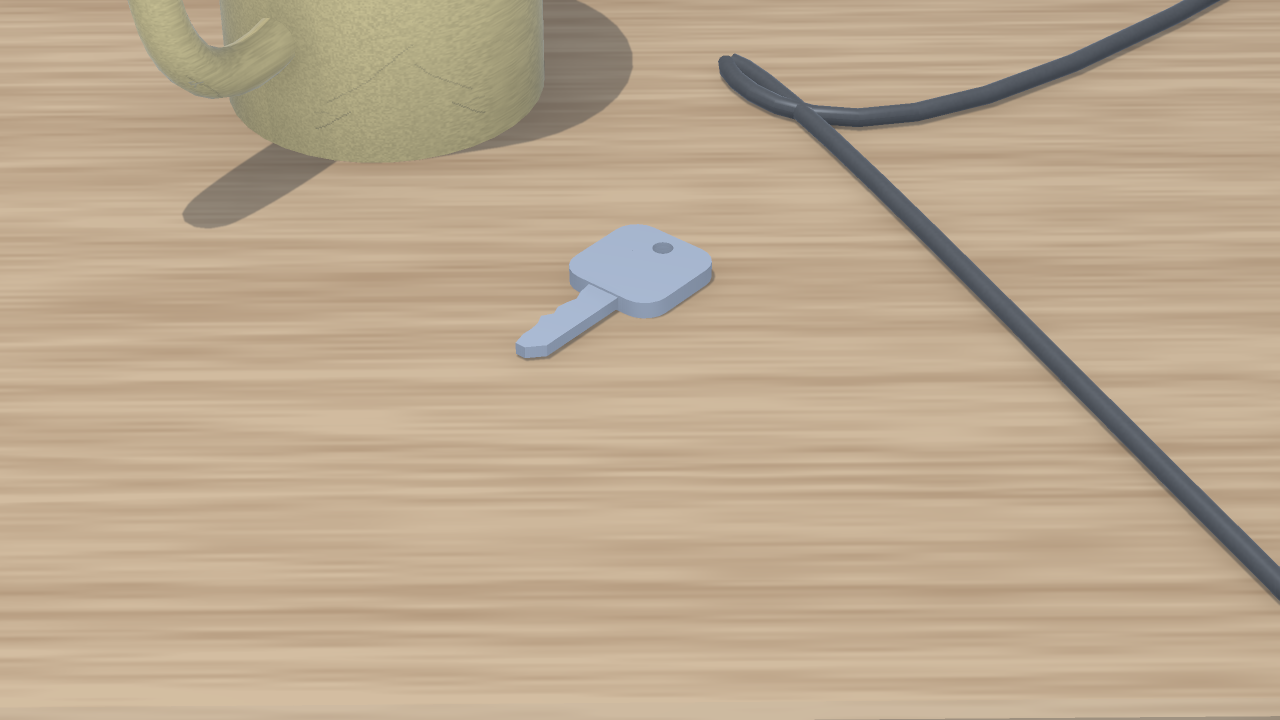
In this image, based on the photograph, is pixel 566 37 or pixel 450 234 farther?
pixel 566 37

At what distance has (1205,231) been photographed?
540 mm

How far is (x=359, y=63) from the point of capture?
1.797 feet

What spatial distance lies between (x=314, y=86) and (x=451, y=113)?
28 millimetres

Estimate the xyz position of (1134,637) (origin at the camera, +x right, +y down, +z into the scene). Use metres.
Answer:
(0.078, 0.044, 0.444)

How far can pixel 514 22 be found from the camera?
0.560 meters

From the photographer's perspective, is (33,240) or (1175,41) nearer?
(33,240)

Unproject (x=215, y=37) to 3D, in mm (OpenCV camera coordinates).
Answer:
(-91, -69, 603)

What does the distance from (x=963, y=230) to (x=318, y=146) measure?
130mm

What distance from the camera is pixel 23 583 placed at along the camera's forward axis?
455mm

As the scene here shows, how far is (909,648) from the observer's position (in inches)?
17.38

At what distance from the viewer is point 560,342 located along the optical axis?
1.664ft

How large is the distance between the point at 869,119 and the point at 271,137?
121 mm

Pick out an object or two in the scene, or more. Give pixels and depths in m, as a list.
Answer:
- key (621, 283): 0.519 m

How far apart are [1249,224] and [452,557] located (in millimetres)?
180

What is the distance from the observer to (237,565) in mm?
458

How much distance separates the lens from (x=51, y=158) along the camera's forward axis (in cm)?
56.2

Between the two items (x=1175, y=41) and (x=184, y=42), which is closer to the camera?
(x=184, y=42)
